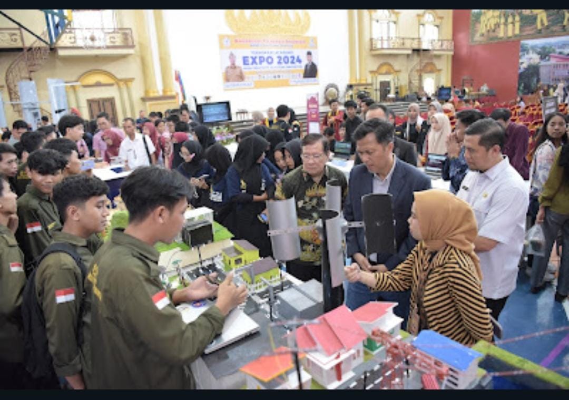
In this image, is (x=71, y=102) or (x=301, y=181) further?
(x=71, y=102)

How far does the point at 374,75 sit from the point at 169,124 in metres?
13.5

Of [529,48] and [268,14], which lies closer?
[268,14]

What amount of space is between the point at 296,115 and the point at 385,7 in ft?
44.9

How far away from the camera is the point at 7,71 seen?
35.2ft

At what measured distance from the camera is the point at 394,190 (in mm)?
2105

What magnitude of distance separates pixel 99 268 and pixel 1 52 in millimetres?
12794

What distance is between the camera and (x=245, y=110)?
571 inches

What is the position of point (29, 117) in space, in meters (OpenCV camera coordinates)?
(-5.68, -1.83, 8.38)

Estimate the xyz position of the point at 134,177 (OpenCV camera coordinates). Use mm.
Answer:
(-499, -75, 1250)

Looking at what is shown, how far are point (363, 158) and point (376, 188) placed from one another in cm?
22

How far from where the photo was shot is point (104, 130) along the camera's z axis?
20.5 ft

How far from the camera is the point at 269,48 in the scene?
1498 centimetres

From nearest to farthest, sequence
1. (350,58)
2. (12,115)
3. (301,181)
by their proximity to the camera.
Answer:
1. (301,181)
2. (12,115)
3. (350,58)

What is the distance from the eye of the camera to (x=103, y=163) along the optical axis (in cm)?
542

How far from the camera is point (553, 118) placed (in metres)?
3.41

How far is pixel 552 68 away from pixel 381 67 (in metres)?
7.38

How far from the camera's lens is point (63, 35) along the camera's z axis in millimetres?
11156

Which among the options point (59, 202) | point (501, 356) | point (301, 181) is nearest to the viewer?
point (501, 356)

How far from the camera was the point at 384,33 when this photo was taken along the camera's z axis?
18.1m

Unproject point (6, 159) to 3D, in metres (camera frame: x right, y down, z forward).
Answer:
(-2.15, -0.31, 2.92)

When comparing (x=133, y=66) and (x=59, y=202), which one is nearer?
(x=59, y=202)

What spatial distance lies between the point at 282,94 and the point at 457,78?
1104cm
